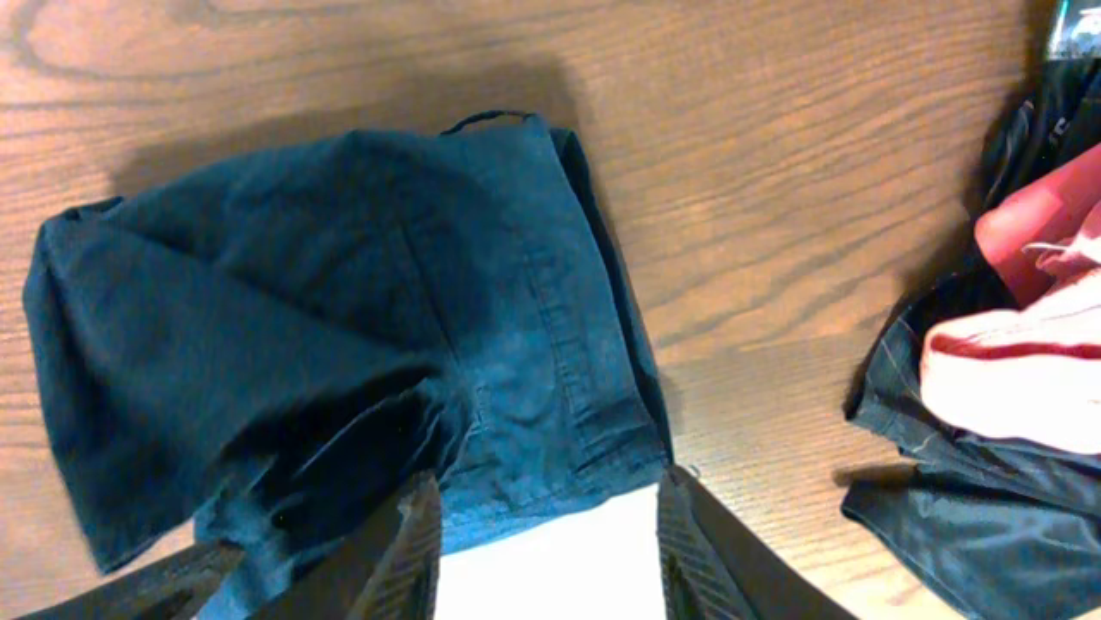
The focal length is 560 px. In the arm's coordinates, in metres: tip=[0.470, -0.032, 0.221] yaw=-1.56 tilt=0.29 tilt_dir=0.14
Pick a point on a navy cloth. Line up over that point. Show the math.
Navy cloth: pixel (334, 319)
Going straight down, the gripper lands at: (562, 319)
Error right in the picture ~ -0.117 m
Error up in the picture ~ 0.001 m
Picture right, in the arm's axes = (cos(yaw), sin(yaw)) = (cos(-1.56), sin(-1.56)) = (0.011, -1.000)
Picture up, in the arm's axes = (-sin(yaw), cos(yaw)) = (1.000, 0.011)
Move = error right * picture right + error up * picture up = -0.117 * (0.011, -1.000) + 0.001 * (1.000, 0.011) = (0.000, 0.117) m
Target = tip + move = (0.470, -0.032) + (0.000, 0.117) = (0.470, 0.085) m
Length of the move = sqrt(0.000**2 + 0.117**2) = 0.117 m
Lined up to begin with (within 0.02 m)? 0.117 >= 0.02, so no
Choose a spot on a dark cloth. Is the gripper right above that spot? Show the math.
Dark cloth: pixel (988, 524)
Going straight down, the gripper lands at: (562, 319)
Error right in the picture ~ 0.248 m
Error up in the picture ~ -0.121 m
Picture right, in the arm's axes = (cos(yaw), sin(yaw)) = (cos(-1.56), sin(-1.56)) = (0.011, -1.000)
Picture up, in the arm's axes = (-sin(yaw), cos(yaw)) = (1.000, 0.011)
Move = error right * picture right + error up * picture up = 0.248 * (0.011, -1.000) + (-0.121) * (1.000, 0.011) = (-0.118, -0.249) m
Target = tip + move = (0.470, -0.032) + (-0.118, -0.249) = (0.352, -0.281) m
Length of the move = sqrt((-0.118)**2 + (-0.249)**2) = 0.276 m
Lined up (within 0.02 m)? 0.276 >= 0.02, so no
